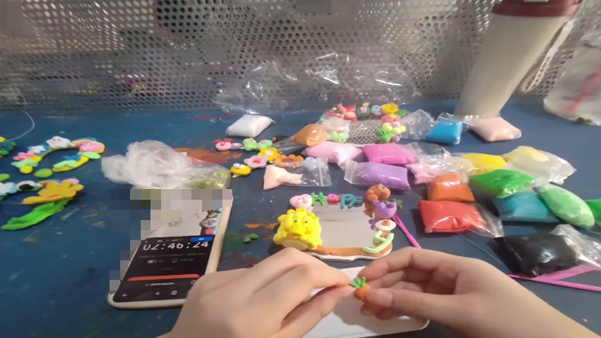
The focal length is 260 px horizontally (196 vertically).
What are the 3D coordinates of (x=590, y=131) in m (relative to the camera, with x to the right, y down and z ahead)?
(0.466, -0.081, 0.409)

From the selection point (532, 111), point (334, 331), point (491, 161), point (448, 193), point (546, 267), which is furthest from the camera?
point (532, 111)

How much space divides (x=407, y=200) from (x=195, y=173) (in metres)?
0.250

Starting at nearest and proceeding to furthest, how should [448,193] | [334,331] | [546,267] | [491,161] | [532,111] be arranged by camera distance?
[334,331] < [546,267] < [448,193] < [491,161] < [532,111]

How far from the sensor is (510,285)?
0.118 meters

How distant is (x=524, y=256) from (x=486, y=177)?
0.114 m

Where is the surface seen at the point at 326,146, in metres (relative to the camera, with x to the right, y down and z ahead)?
(0.036, -0.037, 0.371)

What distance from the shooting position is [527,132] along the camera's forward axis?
16.56 inches

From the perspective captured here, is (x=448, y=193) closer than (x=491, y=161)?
Yes

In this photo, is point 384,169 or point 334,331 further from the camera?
point 384,169

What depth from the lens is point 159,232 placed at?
0.255 metres

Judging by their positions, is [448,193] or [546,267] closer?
[546,267]

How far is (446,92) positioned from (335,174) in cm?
37.3

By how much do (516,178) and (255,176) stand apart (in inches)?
11.44

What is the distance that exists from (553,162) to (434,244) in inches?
8.70

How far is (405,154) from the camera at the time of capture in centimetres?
35.2

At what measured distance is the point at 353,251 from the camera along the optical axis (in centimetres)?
21.7

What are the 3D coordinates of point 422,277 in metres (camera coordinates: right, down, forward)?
(0.085, 0.098, 0.156)

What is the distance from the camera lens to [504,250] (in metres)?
0.203

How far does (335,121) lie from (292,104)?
14.0 centimetres

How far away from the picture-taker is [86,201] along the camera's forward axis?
329 mm

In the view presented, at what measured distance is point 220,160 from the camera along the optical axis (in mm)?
398

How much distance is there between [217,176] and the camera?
12.65 inches
